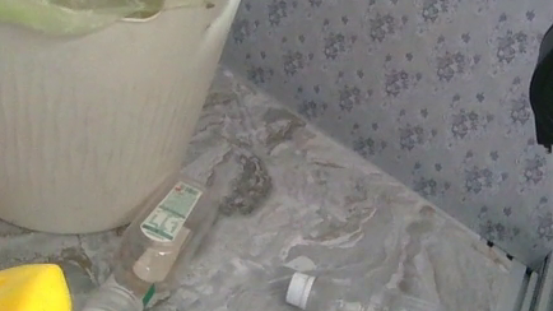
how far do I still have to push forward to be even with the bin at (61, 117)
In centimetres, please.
27 centimeters
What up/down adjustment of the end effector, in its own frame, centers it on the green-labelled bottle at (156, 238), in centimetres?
down: 22 centimeters
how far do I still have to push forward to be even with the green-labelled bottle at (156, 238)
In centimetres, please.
27 centimeters
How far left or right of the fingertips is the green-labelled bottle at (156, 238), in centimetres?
left: 14 centimeters
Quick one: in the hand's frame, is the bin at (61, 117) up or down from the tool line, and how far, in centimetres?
down: 10 centimeters
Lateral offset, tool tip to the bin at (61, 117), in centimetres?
left: 20 centimeters
